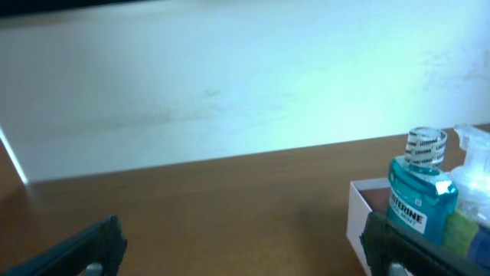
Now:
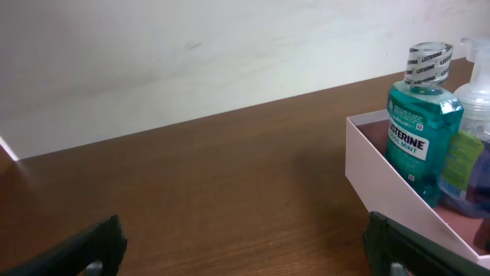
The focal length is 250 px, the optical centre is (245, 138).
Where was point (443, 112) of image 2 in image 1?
[439, 193]
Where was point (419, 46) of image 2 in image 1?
[417, 130]
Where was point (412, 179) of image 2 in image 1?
hidden
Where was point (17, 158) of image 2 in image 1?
[26, 179]
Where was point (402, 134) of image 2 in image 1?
[402, 205]
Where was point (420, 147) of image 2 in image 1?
[419, 221]
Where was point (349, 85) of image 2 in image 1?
[352, 142]
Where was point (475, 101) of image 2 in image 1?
[469, 185]
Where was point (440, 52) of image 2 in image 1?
[436, 139]
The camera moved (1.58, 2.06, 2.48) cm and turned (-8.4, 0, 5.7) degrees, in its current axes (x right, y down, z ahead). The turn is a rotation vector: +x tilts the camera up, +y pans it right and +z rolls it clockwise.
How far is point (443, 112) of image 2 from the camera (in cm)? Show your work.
Same point in image 1: (439, 193)
Lens distortion: small
With the camera's turn undone = (439, 193) rotated by (8.4, 0, -5.7) degrees = (439, 137)
Disparity in y = 137 - 112 = 25 px
Pixels from centre = 137 - 138 = -1 px
Depth = (focal length · move down - pixels from centre · move ahead) / disparity = (250 · 2.06 - (-1) · 2.48) / 25 = (515 - (-2.48)) / 25 = 517.48 / 25 = 20.7 cm
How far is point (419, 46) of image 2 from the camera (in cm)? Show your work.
Same point in image 1: (417, 130)
Lens distortion: small
With the camera's turn undone = (417, 130) rotated by (8.4, 0, -5.7) degrees = (417, 75)
Disparity in y = 75 - 46 = 29 px
Pixels from centre = 75 - 138 = -63 px
Depth = (focal length · move down - pixels from centre · move ahead) / disparity = (250 · 2.06 - (-63) · 2.48) / 29 = (515 - (-156.24)) / 29 = 671.24 / 29 = 23.1 cm
